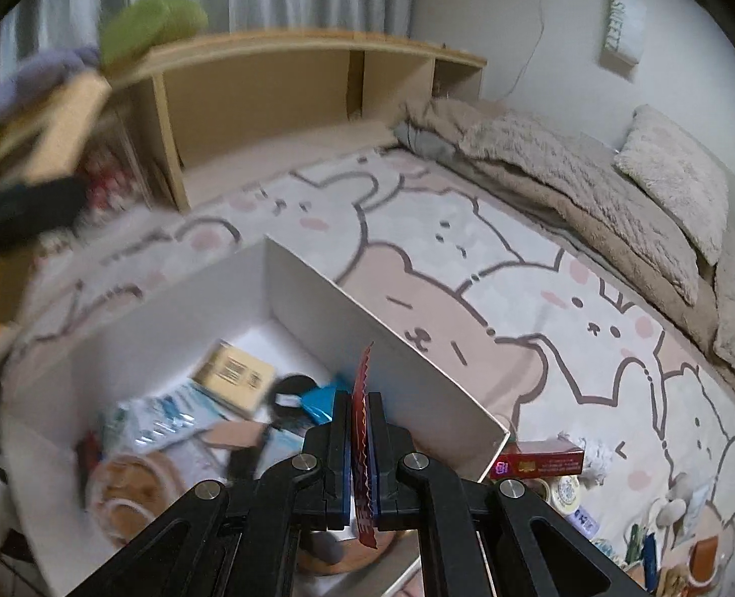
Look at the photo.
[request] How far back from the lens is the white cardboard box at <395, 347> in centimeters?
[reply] 22.3 cm.
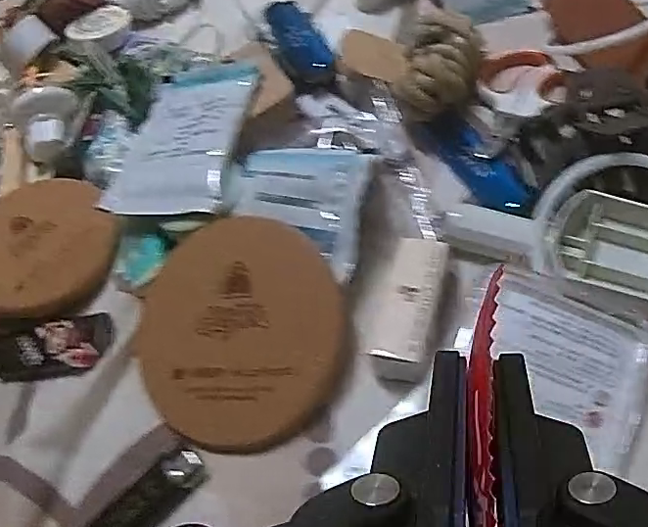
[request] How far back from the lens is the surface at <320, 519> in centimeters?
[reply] 7.7 cm.
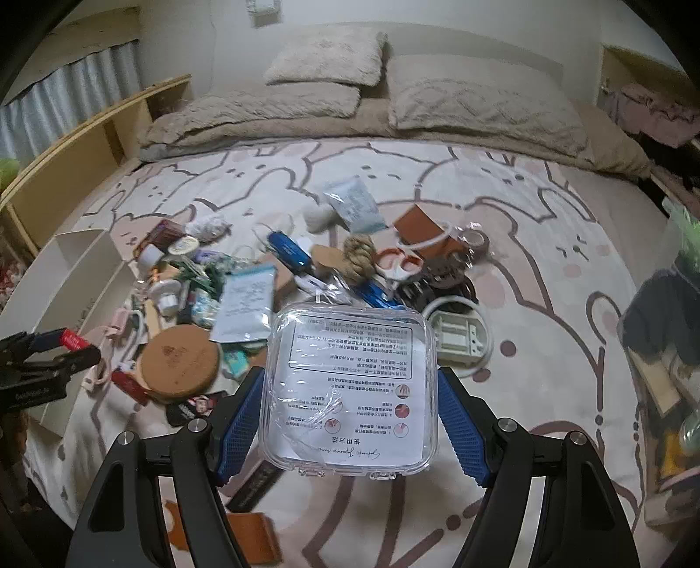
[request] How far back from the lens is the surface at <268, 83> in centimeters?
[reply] 67.6 cm.
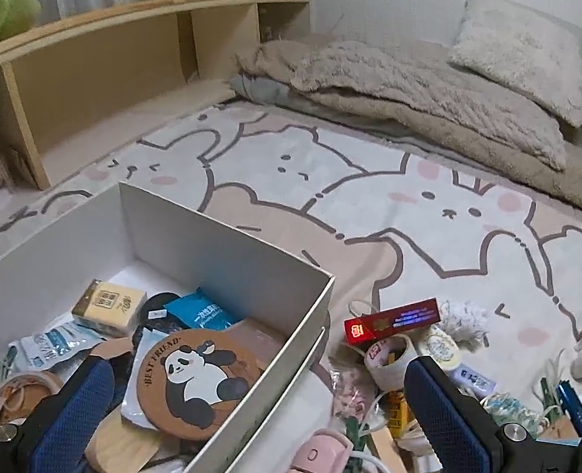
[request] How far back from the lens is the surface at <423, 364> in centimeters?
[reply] 10.1 cm.
